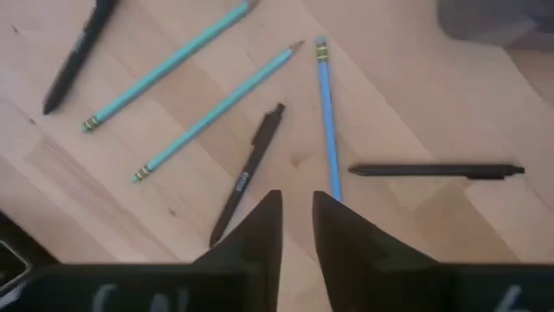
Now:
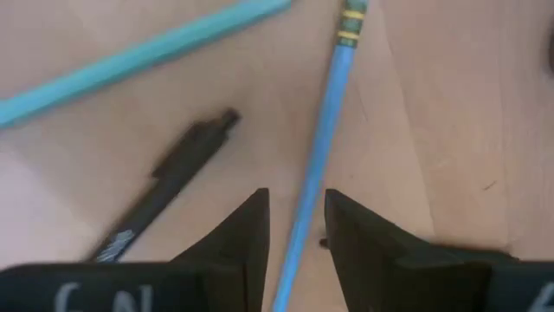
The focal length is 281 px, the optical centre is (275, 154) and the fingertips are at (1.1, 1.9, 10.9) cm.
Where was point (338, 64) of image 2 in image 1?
[322, 71]
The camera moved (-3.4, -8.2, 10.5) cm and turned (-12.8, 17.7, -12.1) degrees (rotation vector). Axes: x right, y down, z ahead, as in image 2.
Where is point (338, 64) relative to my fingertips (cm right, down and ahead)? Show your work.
Match in image 1: (322, 71)
Lens distortion: small
Without the rotation = (322, 71) rotated by (12.8, -17.7, 12.1) degrees = (260, 2)
Shift in x = 260 - 338 = -78 px
Pixels from centre = 260 - 275 = -15 px
Depth = (focal length * move right - pixels from centre * move ahead) / shift = (281 * (-3.4) - (-15) * 10.5) / (-78) = (-955.4 - (-157.5)) / (-78) = -797.9 / (-78) = 10.2 cm
Right of the camera = (x - centre x) * depth / focal length = (338 - 275) * 10.2 / 281 = 2.3 cm
Down from the camera = (y - centre y) * depth / focal length = (64 - 154) * 10.2 / 281 = -3.3 cm
Offset = (right, down, depth) - fingertips = (2.3, -3.3, 10.2) - (1.1, 1.9, 10.9) = (1.2, -5.2, -0.7) cm
Between the fingers? no
